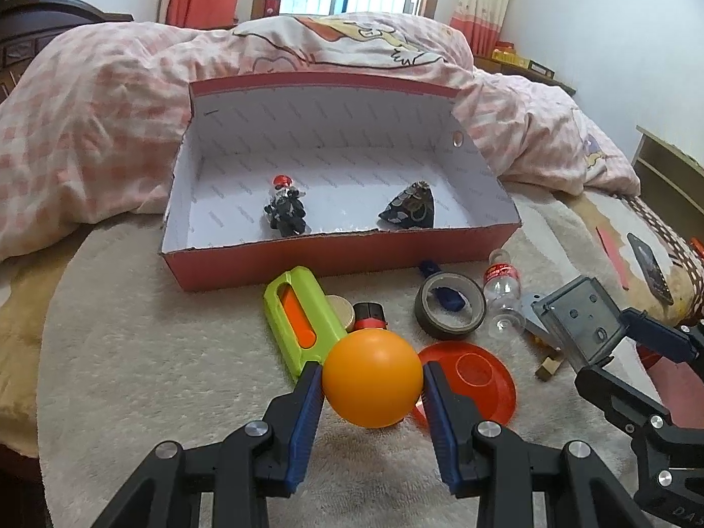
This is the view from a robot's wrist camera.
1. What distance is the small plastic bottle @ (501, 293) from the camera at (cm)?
It's roughly 22 cm from the lens.
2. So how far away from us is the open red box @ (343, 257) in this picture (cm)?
Estimated at 22 cm.
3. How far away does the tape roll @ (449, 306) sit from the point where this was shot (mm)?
Depth: 226 mm.
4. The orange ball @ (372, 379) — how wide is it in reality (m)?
Roughly 0.04 m.
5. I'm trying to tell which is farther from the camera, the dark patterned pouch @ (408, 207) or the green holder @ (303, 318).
Looks like the dark patterned pouch.
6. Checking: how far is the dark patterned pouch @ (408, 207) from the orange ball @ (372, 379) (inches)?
I get 7 in.
